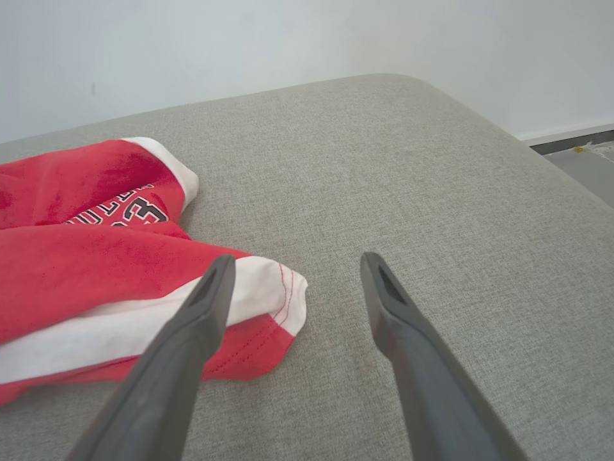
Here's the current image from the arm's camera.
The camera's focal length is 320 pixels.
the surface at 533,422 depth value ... 14.1 cm
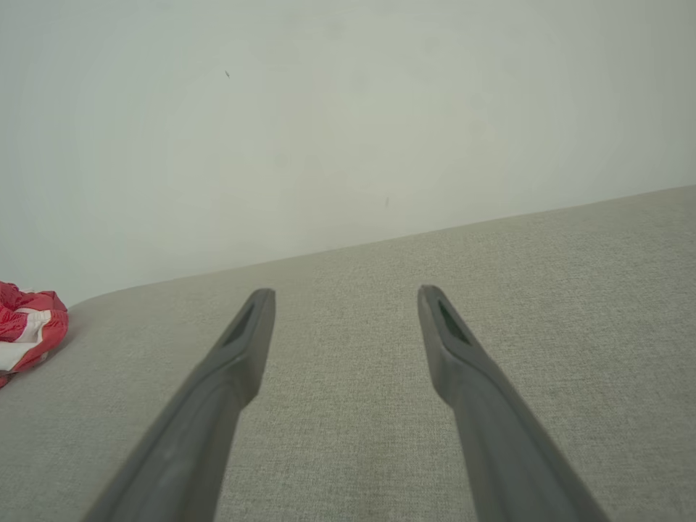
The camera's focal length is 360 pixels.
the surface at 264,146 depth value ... 61.0 cm
